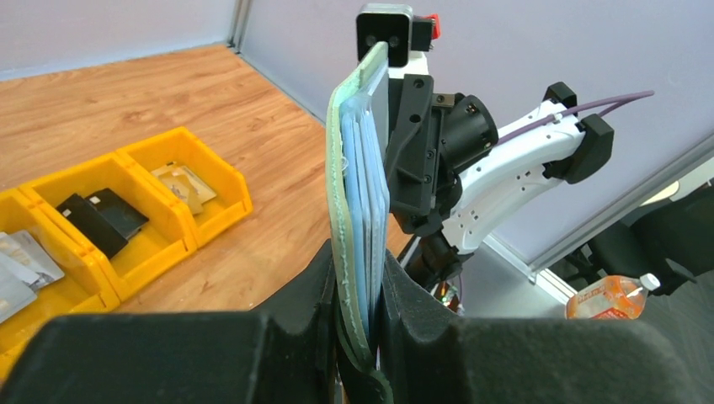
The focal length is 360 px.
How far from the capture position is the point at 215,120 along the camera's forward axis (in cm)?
76.5

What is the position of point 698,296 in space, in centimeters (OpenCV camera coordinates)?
(302.4, 82.2, 324.4)

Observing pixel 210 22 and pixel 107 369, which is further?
pixel 210 22

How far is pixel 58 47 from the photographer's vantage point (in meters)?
0.648

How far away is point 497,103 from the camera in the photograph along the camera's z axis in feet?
2.591

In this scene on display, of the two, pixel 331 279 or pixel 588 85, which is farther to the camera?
pixel 588 85

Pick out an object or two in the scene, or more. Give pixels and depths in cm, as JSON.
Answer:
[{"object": "black card", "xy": [101, 220], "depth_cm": 49.1}, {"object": "holder", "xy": [341, 209], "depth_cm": 8.8}]

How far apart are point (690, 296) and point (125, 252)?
425.2cm

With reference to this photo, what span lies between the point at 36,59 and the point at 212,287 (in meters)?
0.523

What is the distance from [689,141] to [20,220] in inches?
41.41

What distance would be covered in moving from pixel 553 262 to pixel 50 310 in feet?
3.167

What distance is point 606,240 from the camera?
83.93 inches

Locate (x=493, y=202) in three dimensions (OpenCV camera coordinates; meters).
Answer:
(0.198, -0.005, 0.552)

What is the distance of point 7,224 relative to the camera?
1.457 feet

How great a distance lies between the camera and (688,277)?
1825 millimetres

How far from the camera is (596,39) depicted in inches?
25.68

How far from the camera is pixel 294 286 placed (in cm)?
9.7

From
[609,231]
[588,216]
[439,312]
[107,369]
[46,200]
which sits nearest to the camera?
[107,369]
